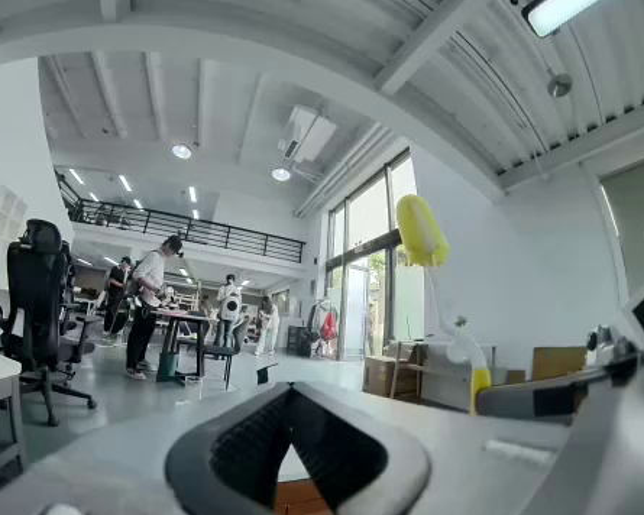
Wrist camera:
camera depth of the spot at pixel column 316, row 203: 6.50m
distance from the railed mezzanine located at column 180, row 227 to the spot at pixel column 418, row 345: 6.43m
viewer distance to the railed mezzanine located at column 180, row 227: 5.53m
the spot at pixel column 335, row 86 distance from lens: 1.28m
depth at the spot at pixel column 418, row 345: 2.61m
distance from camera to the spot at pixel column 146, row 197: 6.52m
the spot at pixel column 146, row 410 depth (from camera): 1.05m
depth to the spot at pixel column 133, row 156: 5.18m
